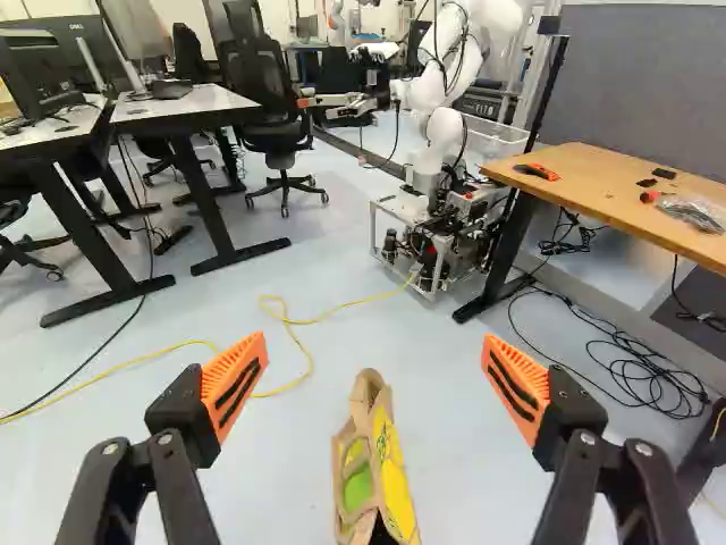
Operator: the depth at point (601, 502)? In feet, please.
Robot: 2.6 feet
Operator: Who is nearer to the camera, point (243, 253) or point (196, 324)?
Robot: Point (196, 324)
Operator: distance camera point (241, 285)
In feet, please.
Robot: 4.9 feet
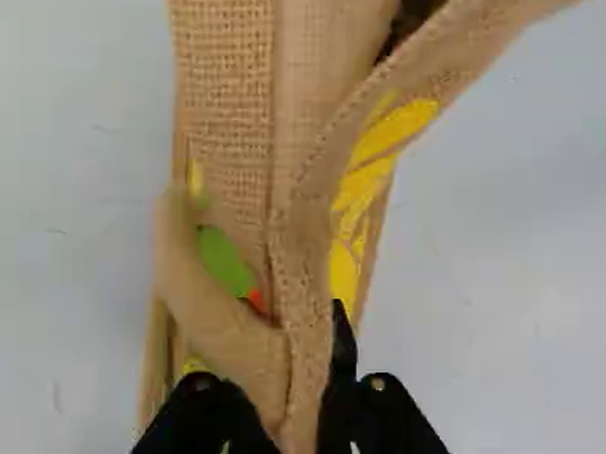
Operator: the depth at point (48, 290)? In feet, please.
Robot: 1.8 feet
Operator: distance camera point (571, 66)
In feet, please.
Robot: 1.8 feet
